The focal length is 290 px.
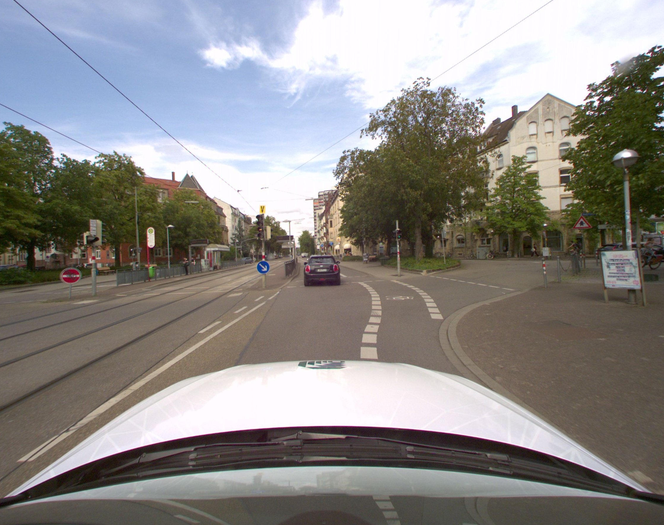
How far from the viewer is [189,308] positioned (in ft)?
28.8

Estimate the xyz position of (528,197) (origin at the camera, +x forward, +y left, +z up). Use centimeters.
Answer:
(3357, -2232, 731)

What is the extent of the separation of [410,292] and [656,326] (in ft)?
19.3

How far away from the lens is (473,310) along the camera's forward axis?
290 inches

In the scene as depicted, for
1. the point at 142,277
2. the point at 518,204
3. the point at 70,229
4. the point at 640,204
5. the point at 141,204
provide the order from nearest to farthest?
the point at 640,204
the point at 142,277
the point at 70,229
the point at 518,204
the point at 141,204

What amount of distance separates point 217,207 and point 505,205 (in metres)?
68.4

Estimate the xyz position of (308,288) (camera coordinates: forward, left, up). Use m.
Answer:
(12.31, 1.04, -1.10)

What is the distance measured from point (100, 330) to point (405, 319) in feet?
22.8

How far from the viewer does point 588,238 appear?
37.3 meters

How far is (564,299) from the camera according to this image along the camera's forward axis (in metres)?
7.99

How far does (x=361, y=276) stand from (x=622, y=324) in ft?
47.5

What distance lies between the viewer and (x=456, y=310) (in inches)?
296

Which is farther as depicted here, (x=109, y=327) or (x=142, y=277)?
(x=142, y=277)

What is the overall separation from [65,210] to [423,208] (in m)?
30.9

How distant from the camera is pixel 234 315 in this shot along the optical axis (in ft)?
23.6

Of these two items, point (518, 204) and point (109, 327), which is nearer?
point (109, 327)

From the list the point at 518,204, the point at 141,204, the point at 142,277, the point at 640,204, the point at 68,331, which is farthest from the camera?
the point at 141,204

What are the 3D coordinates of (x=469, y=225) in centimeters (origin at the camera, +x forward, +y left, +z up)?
(4704, -2194, 592)

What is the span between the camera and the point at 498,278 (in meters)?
14.0

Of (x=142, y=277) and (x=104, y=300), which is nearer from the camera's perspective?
(x=104, y=300)

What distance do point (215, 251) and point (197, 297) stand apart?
25.2 metres

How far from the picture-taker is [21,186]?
64.6ft

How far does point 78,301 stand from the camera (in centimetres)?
1105
